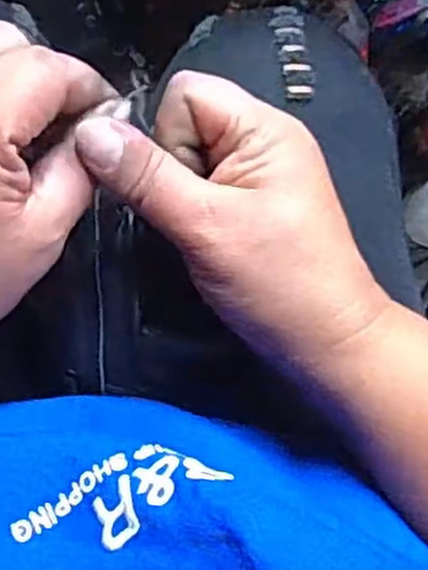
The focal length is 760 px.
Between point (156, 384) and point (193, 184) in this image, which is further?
point (156, 384)

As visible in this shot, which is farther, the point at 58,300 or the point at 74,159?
the point at 58,300

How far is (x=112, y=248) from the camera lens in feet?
0.978

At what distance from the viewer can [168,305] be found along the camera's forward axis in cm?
30.2

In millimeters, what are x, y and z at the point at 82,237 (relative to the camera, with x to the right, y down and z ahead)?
(-52, -19, 298)

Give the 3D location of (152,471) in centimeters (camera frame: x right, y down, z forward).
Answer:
(-1.6, 4.9, 20.1)

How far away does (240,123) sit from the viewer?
0.864 feet

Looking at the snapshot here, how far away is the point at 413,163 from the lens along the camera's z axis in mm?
801

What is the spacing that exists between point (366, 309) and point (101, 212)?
0.109 metres

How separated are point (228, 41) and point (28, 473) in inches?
9.92

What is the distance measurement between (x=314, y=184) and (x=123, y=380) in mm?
111

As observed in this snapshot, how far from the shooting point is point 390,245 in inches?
15.12

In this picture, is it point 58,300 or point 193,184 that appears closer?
point 193,184

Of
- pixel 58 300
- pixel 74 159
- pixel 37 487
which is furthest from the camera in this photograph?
pixel 58 300

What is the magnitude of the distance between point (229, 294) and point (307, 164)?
0.176 feet

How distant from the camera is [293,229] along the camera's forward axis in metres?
0.253

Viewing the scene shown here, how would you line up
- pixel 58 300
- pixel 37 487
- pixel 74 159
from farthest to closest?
1. pixel 58 300
2. pixel 74 159
3. pixel 37 487

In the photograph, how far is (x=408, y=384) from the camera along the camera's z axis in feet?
0.844

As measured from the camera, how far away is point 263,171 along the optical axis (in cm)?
25.9

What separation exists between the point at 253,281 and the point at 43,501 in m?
0.097

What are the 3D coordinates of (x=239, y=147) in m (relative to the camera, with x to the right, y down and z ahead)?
(0.009, -0.048, 0.264)

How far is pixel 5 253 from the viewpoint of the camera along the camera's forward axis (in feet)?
0.788

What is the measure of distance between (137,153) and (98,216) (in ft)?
0.164
